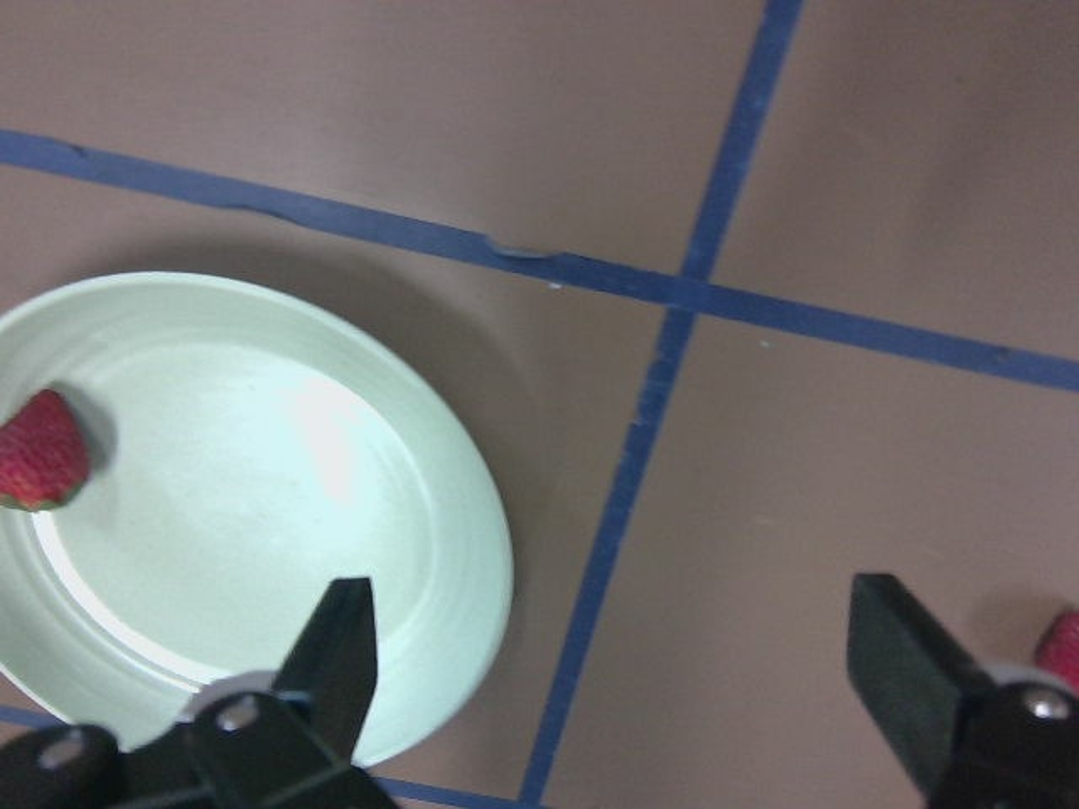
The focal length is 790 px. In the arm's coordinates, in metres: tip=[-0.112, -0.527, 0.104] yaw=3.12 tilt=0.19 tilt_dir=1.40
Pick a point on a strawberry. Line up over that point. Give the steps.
Strawberry: at (42, 450)
Where the gripper would land: (604, 394)
Error right in the image: about -0.175 m
Error up in the image: about -0.007 m
Image right, in the arm's axes = (cos(yaw), sin(yaw)) = (cos(3.12), sin(3.12)) = (-1.000, 0.022)
Image up, in the arm's axes = (-sin(yaw), cos(yaw)) = (-0.022, -1.000)
Move = error right * image right + error up * image up = -0.175 * (-1.000, 0.022) + (-0.007) * (-0.022, -1.000) = (0.175, 0.003) m
Goal = tip + move = (-0.112, -0.527) + (0.175, 0.003) = (0.063, -0.524) m
Length of the move = sqrt(0.175^2 + 0.003^2) = 0.175 m
Lined up to begin with (within 0.02 m)? 0.175 >= 0.02, so no
